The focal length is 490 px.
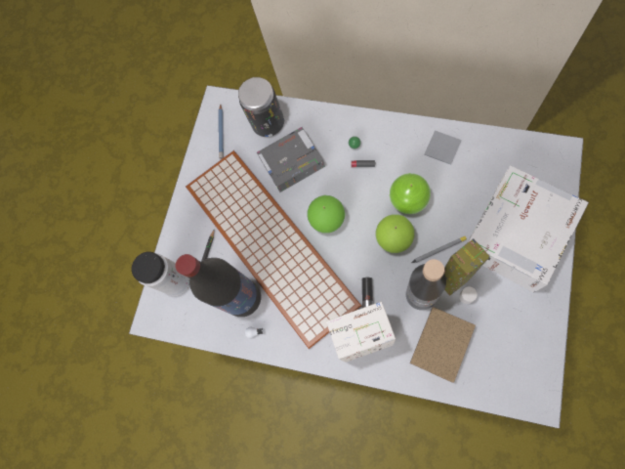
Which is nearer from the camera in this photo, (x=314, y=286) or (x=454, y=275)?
(x=454, y=275)

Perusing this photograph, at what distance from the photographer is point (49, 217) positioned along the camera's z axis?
6.051 feet

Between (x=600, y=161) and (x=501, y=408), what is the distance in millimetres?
1147

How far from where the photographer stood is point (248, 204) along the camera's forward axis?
102.5cm

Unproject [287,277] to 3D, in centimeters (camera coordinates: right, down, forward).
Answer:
(-4.9, 8.5, 97.0)

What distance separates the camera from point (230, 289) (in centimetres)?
80.0

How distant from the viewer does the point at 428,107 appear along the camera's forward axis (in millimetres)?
1627

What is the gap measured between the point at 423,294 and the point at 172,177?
128.0 centimetres

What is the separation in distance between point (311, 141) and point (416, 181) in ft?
0.793

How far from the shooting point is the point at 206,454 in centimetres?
153.7

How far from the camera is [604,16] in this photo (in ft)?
5.863

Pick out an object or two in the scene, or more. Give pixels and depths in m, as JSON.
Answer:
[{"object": "box", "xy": [442, 344], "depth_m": 0.885}, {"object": "cylinder", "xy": [468, 295], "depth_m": 0.901}, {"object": "keyboard", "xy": [272, 248], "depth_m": 0.994}, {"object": "battery", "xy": [367, 291], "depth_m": 0.937}]

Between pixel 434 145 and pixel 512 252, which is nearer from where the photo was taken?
pixel 512 252

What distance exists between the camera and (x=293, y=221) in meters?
1.020

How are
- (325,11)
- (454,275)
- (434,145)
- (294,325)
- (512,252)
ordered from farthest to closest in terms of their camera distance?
(325,11) → (434,145) → (294,325) → (512,252) → (454,275)

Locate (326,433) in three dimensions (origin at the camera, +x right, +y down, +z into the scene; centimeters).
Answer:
(4.4, 61.0, 150.8)

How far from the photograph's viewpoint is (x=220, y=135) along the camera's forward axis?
1087mm

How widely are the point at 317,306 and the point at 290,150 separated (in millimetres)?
327
